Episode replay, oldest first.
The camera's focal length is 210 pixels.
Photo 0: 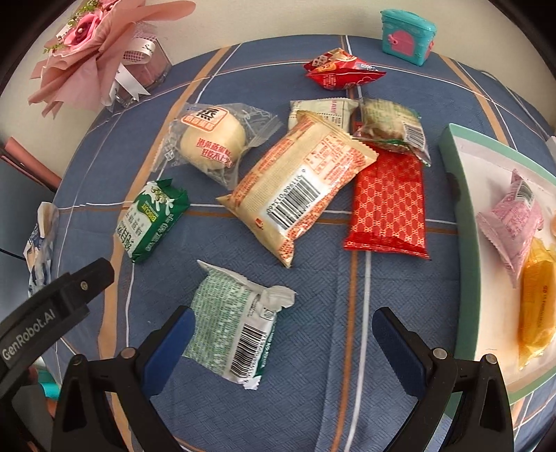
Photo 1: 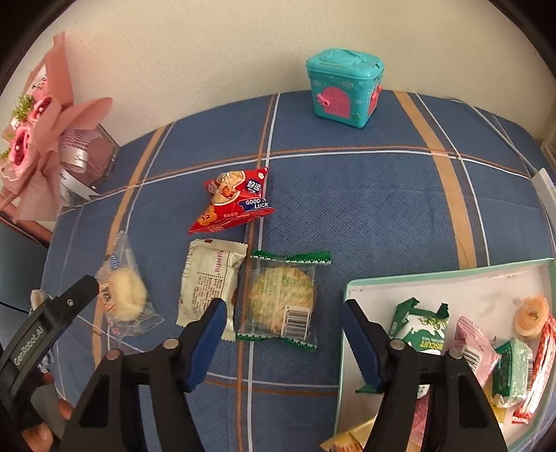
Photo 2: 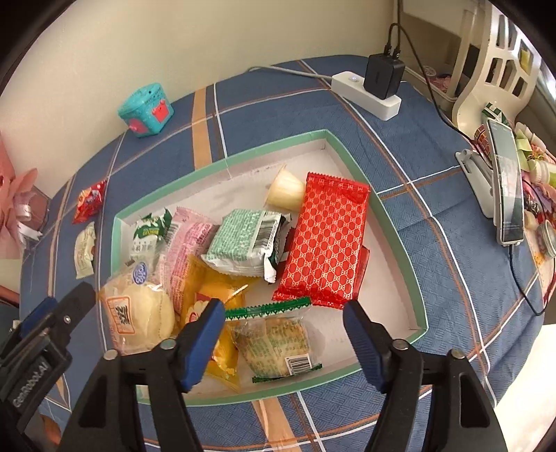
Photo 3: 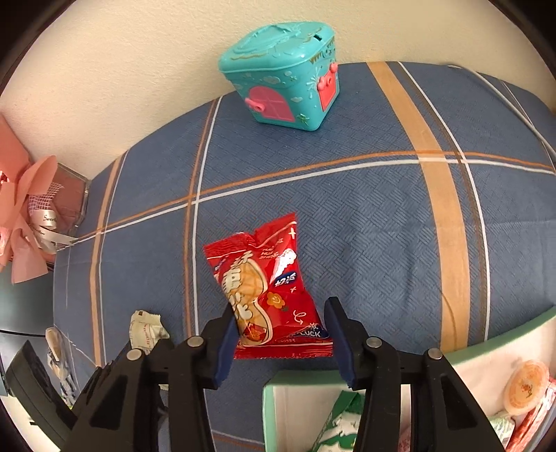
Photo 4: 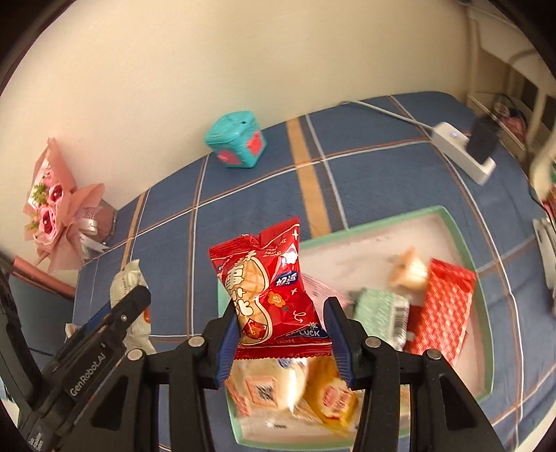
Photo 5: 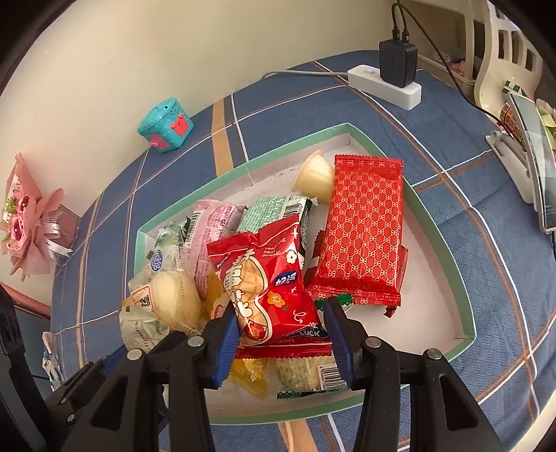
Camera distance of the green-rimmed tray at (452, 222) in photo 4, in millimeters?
It's roughly 187 millimeters from the lens.
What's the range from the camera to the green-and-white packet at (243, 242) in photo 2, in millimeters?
163 millimeters or so.
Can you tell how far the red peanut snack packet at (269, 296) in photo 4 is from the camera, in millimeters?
Maybe 102 millimeters.
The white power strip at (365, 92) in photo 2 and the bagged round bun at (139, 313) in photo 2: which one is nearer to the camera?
The bagged round bun is nearer the lens.
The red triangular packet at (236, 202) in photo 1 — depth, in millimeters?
About 161 millimeters from the camera.
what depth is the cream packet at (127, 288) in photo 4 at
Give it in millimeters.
140 millimeters.
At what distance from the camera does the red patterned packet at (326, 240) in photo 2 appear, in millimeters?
161 millimeters or so.
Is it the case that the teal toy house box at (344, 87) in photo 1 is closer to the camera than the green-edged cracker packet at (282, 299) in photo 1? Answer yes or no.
No.
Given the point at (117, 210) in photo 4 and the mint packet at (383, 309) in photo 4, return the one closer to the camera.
The mint packet at (383, 309) in photo 4, I think.
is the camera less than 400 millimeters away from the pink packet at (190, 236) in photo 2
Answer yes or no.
Yes.
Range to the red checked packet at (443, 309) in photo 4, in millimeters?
152 millimeters or so.
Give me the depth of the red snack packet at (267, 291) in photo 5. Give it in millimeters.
Its depth is about 105 millimeters.
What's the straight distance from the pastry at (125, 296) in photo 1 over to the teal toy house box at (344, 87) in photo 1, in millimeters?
Looks like 306 millimeters.
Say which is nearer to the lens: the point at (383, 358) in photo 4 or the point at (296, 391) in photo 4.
The point at (383, 358) in photo 4 is closer.
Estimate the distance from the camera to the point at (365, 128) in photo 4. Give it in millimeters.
Depth: 316 millimeters.
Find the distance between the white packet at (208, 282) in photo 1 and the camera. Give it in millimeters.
Close to 173 millimeters.
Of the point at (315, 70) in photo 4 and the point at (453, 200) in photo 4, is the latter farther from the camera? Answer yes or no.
No.
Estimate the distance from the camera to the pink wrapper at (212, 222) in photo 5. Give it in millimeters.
Its depth is about 185 millimeters.
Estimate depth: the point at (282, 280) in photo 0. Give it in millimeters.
The depth is 140 millimeters.
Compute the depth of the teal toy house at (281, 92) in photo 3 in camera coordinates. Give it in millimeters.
The depth is 128 millimeters.
